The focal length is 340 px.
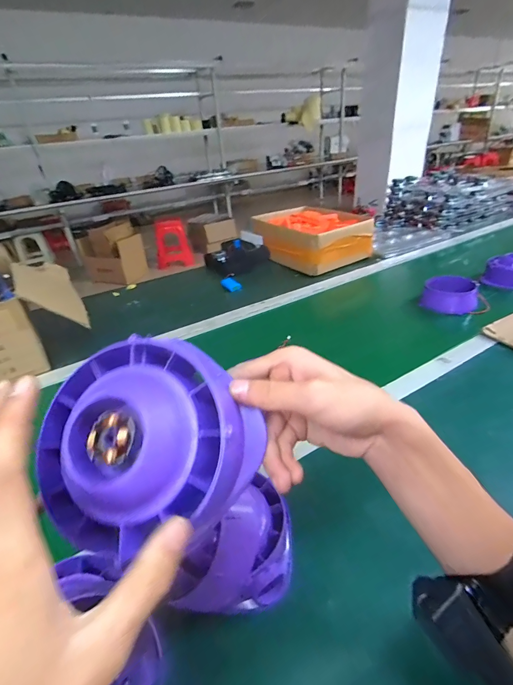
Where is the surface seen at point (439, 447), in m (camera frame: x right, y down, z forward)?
(0.127, 0.072, 0.233)

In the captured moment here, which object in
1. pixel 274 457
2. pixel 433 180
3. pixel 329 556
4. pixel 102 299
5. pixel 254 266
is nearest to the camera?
pixel 274 457

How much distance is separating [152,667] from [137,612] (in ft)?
0.741

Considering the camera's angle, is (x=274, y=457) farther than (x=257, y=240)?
No

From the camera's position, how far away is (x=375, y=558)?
334 mm

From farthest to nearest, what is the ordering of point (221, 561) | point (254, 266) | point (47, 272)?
point (254, 266), point (47, 272), point (221, 561)

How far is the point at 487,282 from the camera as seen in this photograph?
91.9 centimetres

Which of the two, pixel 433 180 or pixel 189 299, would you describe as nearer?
pixel 189 299

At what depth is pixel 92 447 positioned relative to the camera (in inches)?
7.67

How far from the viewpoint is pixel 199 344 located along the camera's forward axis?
114.9 cm

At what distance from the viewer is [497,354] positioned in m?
0.634

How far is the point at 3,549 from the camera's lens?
0.136m

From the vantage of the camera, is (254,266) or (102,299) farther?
(254,266)

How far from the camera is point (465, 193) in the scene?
132.0 cm

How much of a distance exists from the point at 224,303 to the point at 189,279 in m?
0.187

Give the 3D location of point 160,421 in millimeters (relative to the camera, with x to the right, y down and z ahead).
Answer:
(-56, 46, 195)

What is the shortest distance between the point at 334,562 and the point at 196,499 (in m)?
0.231

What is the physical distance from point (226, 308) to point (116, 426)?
814mm

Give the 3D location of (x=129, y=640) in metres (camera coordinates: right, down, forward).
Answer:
(-0.055, 0.130, 0.147)

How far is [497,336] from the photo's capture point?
68.0 cm

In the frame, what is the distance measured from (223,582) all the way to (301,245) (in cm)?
91.1

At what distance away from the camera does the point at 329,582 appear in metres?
0.336

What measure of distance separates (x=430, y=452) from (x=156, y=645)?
0.303 meters
